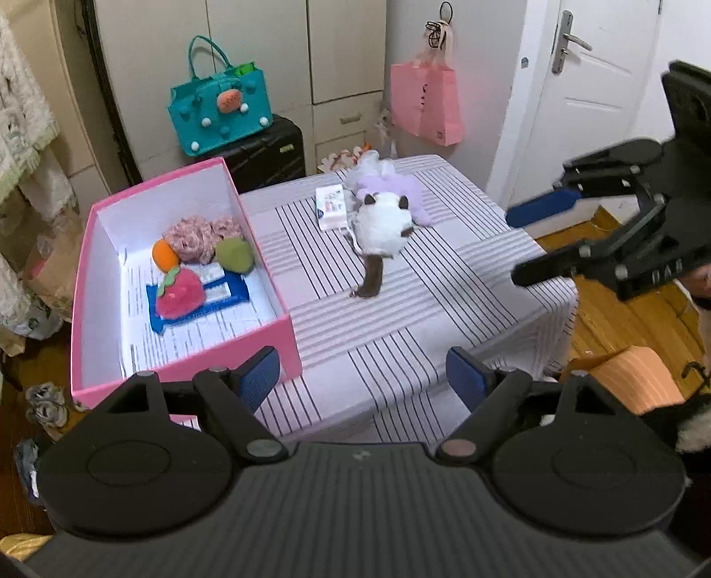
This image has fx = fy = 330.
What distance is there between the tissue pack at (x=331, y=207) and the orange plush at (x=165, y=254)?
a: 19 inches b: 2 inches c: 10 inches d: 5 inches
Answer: c
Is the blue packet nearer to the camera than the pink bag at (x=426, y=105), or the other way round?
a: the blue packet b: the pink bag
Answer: a
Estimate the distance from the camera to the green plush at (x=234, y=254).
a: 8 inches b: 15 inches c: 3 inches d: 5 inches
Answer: b
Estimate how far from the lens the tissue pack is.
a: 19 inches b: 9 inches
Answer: a
